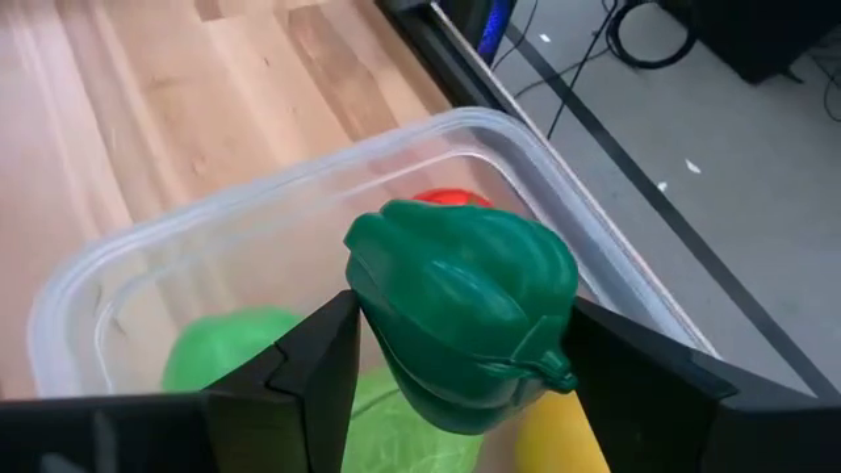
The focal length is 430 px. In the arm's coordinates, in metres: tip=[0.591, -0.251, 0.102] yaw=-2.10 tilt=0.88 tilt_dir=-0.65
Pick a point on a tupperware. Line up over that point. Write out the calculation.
Tupperware: pixel (157, 268)
Where the gripper would land: (458, 312)
Error right in the picture ≈ -0.089 m
Error up in the picture ≈ 0.020 m
Picture right, in the arm's axes = (cos(yaw), sin(yaw)) = (cos(-2.10), sin(-2.10)) = (-0.505, -0.863)
Picture up, in the arm's axes = (-sin(yaw), cos(yaw)) = (0.863, -0.505)
Move = error right × picture right + error up × picture up = -0.089 × (-0.505, -0.863) + 0.020 × (0.863, -0.505) = (0.062, 0.067) m
Target = tip + move = (0.591, -0.251) + (0.062, 0.067) = (0.653, -0.184) m
Distance to move = √(0.062² + 0.067²) = 0.091 m
Lined up before the move (within 0.02 m)? 0.091 ≥ 0.02, so no
